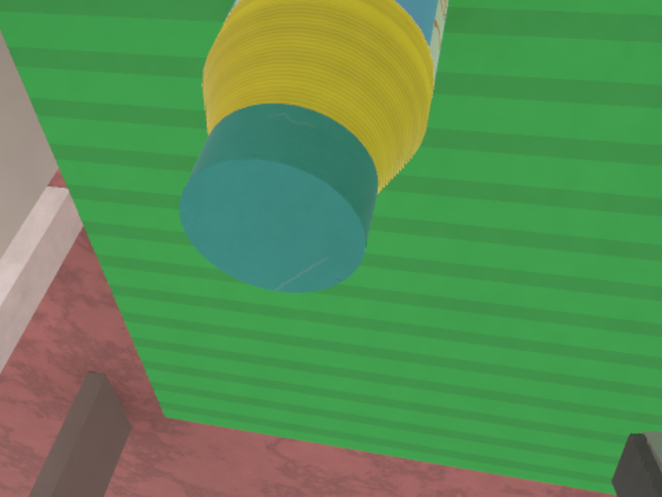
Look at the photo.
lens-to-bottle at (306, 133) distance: 10.9 centimetres
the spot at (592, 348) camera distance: 28.8 centimetres
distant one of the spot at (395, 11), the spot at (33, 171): The spot at (33, 171)
